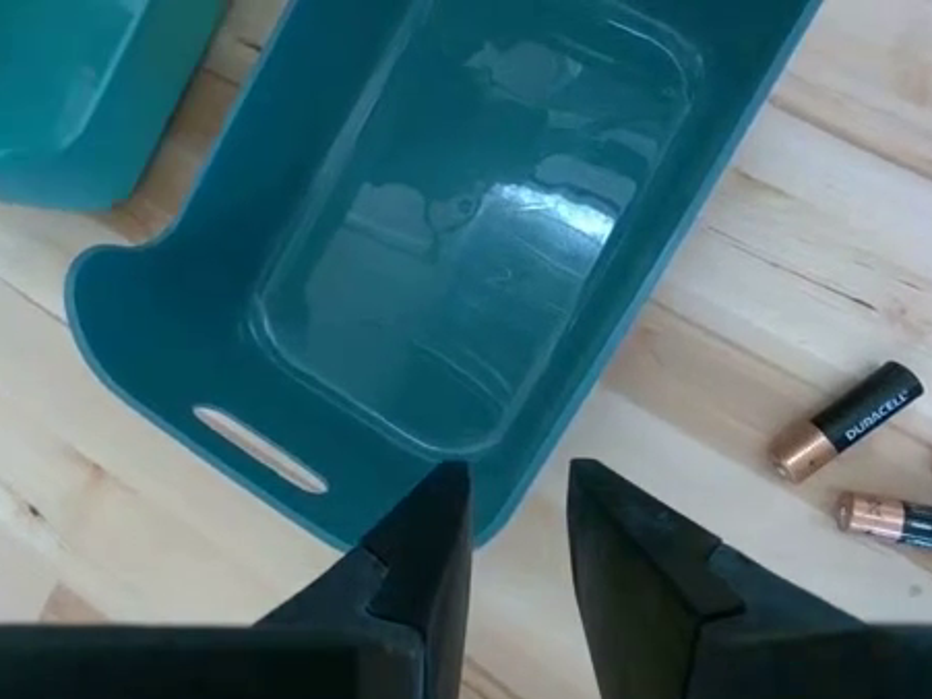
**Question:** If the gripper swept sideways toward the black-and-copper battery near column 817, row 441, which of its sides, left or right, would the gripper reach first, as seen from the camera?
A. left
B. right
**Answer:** A

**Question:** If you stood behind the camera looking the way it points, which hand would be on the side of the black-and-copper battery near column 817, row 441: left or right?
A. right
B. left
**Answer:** A

